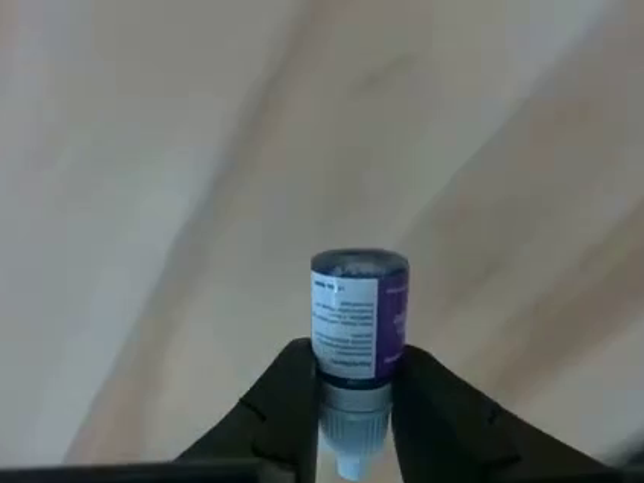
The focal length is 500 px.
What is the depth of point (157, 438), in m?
0.170
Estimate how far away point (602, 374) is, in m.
0.157
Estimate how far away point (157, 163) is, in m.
0.104
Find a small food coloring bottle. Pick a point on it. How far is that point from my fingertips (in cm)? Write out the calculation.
Where the fingertips would meet: pixel (360, 365), depth ≈ 11.0 cm
Small food coloring bottle: pixel (357, 322), depth ≈ 8.7 cm
Forward = object depth - fingertip depth = 8.7 - 11.0 = -2.3 cm
Right of the fingertips ≈ -0.3 cm
Down from the fingertips ≈ -1.1 cm
Straight-line distance = √(forward² + right² + down²) = √((-2.3)² + (-0.3)² + (-1.1)²) = 2.6 cm
